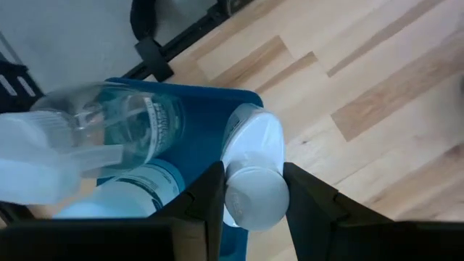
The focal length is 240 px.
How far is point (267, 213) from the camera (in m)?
0.091
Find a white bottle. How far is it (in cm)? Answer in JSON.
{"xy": [254, 152], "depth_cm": 10.9}
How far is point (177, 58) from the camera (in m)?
0.325
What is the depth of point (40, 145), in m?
0.112
